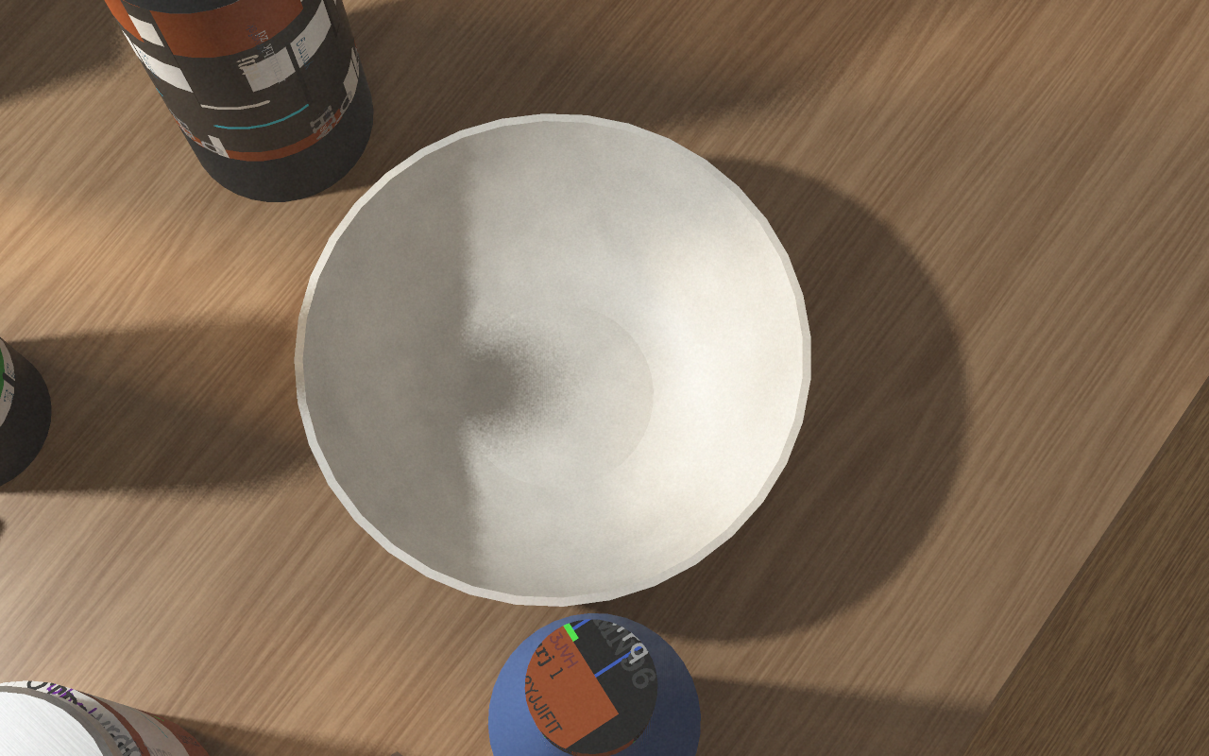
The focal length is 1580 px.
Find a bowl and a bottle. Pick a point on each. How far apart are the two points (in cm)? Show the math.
Bowl: pixel (553, 360), depth ≈ 61.5 cm
Bottle: pixel (594, 693), depth ≈ 35.5 cm
Offset across the image ≈ 8.0 cm
Depth offset = 61.5 − 35.5 = 26.0 cm
Distance = √(offset across the image² + depth offset²) = √(8.0² + 26.0²) = 27.2 cm
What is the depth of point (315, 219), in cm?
63.7
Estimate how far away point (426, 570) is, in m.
0.53
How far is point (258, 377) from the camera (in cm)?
61.8
